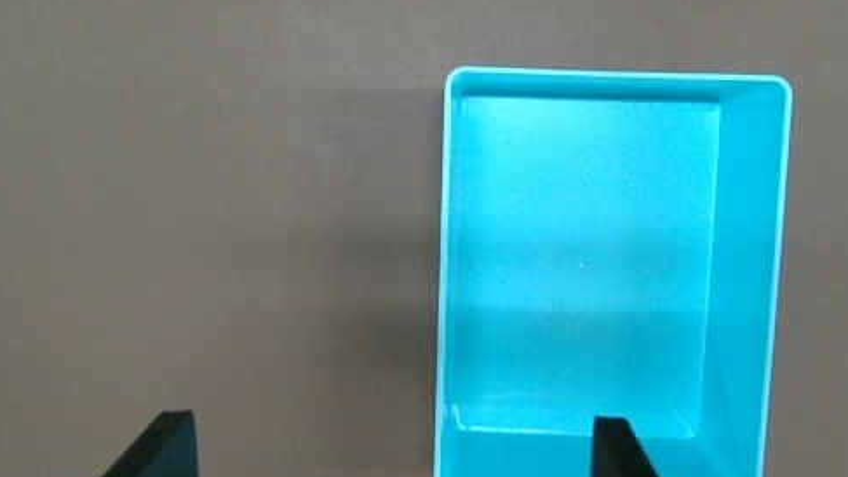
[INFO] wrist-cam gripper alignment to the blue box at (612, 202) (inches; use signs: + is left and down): -6, 0
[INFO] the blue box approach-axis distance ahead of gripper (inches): 16
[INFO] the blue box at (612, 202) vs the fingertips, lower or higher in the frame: higher
